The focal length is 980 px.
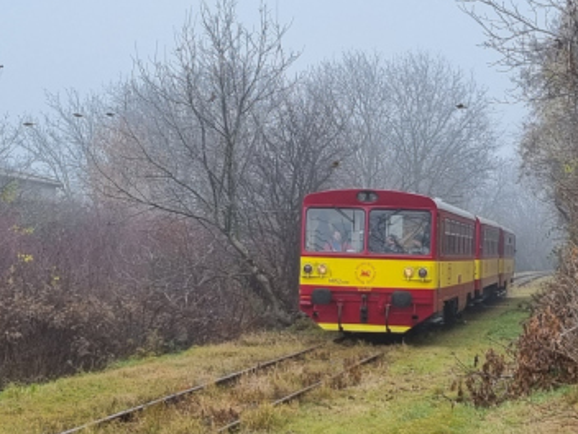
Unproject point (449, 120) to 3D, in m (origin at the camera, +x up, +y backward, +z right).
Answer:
(6.35, -63.85, 10.58)

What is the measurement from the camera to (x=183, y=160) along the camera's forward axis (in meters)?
31.9

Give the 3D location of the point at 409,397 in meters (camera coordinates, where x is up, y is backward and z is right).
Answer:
(-2.32, -12.55, 1.56)

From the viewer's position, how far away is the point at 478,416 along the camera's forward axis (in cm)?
1084

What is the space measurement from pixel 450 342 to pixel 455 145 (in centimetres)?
4349

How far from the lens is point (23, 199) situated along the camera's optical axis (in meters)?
37.1

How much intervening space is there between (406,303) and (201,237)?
763cm

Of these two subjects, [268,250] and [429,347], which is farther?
[268,250]

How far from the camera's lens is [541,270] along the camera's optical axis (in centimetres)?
6504

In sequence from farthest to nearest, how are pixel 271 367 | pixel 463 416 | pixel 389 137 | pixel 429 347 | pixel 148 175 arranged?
pixel 389 137, pixel 148 175, pixel 429 347, pixel 271 367, pixel 463 416

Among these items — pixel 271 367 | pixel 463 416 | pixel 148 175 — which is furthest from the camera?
pixel 148 175

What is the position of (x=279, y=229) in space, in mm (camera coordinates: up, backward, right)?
(-293, -23535, -201)

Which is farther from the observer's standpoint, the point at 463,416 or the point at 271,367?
the point at 271,367

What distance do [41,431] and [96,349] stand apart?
679 cm

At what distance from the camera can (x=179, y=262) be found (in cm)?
2296

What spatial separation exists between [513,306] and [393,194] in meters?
10.4

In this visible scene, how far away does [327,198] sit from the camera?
19.1 m

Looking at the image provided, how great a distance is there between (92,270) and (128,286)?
891 mm

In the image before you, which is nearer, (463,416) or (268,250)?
(463,416)

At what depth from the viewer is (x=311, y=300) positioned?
18.9m

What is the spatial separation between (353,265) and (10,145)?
29.2 meters

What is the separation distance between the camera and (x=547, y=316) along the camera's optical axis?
13.3m

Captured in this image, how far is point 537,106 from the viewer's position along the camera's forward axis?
3161cm
